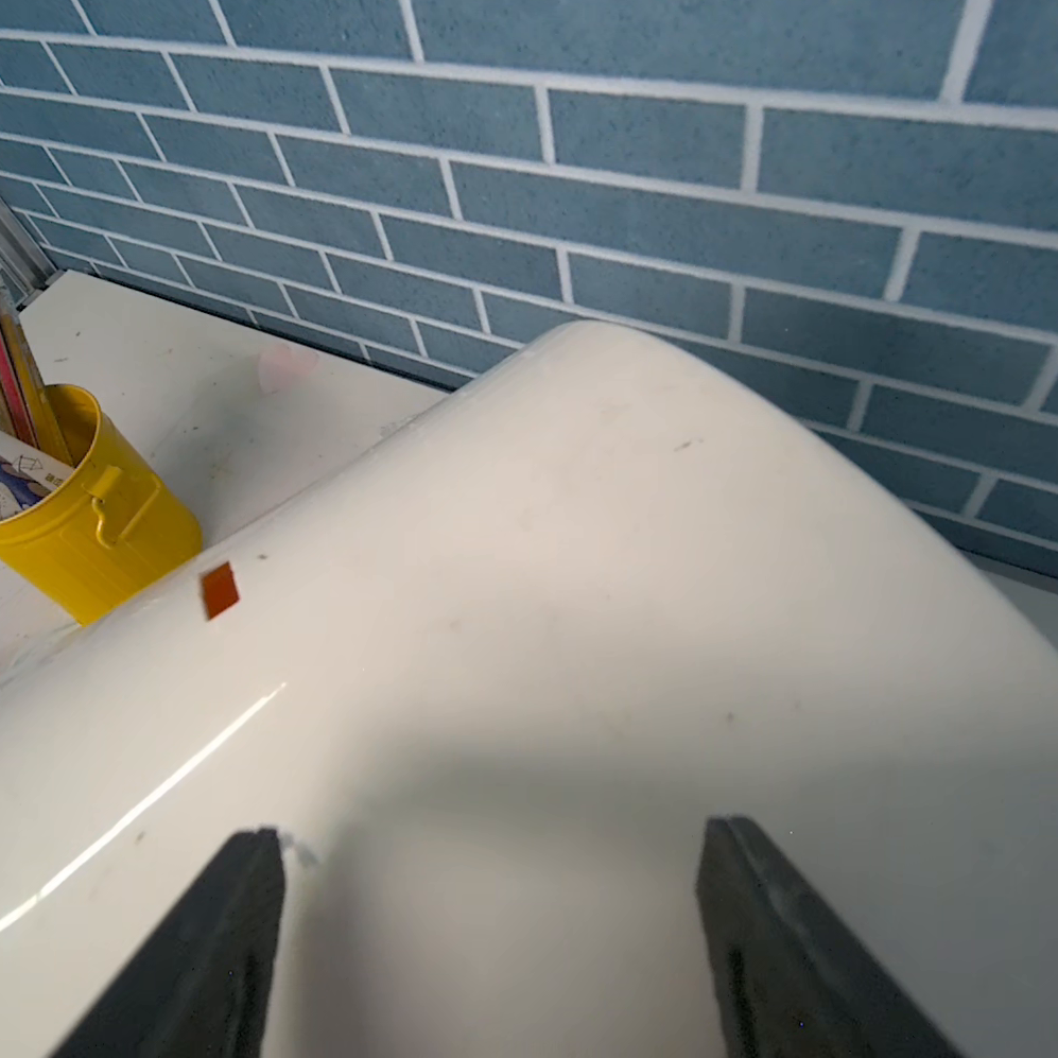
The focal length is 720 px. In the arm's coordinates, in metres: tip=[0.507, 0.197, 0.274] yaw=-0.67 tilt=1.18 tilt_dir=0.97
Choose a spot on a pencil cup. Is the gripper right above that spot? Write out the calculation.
Pencil cup: at (97, 542)
Going straight down, the gripper lands at: (487, 867)
Gap right in the picture ≈ -0.245 m
Gap up in the picture ≈ 0.192 m
Picture right, in the arm's axes = (cos(yaw), sin(yaw)) = (cos(-0.67), sin(-0.67)) = (0.784, -0.621)
Picture up, in the arm's axes = (-sin(yaw), cos(yaw)) = (0.621, 0.784)
Move = gap right × picture right + gap up × picture up = -0.245 × (0.784, -0.621) + 0.192 × (0.621, 0.784) = (-0.073, 0.303) m
Goal = tip + move = (0.507, 0.197) + (-0.073, 0.303) = (0.434, 0.500) m
Distance to move = √((-0.073)² + 0.303²) = 0.312 m
Lined up (within 0.02 m)? 0.312 ≥ 0.02, so no
